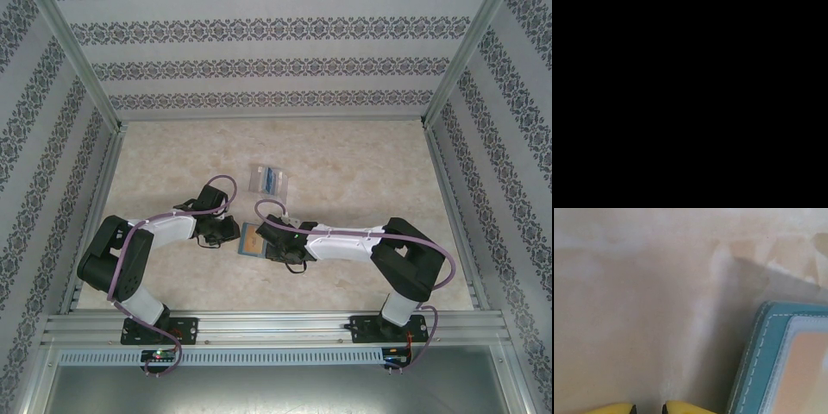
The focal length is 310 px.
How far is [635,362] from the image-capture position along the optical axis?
0.284 feet

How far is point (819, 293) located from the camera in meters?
0.122

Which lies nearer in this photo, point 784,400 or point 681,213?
point 681,213

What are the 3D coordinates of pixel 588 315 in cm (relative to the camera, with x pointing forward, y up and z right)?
(7.5, -0.1, -2.6)

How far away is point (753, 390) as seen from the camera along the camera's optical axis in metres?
0.095

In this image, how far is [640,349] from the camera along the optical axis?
8.6cm

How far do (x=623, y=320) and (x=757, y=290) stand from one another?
0.152ft

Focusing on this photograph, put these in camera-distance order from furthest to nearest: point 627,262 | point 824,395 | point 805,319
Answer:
1. point 824,395
2. point 805,319
3. point 627,262

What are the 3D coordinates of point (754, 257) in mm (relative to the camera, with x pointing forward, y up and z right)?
(100, 17, 19)

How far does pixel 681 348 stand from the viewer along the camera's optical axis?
9.4 cm

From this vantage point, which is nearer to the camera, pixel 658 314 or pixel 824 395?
pixel 658 314

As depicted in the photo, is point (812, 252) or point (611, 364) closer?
point (611, 364)

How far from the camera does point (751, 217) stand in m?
0.095

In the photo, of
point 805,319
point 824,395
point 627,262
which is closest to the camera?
point 627,262

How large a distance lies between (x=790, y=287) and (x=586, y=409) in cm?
7.8

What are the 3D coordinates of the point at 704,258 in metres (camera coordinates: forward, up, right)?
(0.089, 0.015, 0.004)

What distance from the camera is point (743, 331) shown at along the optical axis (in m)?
0.106

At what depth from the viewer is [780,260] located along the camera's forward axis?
0.348 ft

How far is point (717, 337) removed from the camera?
10.1cm

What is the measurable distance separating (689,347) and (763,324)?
2.2cm

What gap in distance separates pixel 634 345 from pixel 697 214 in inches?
1.56
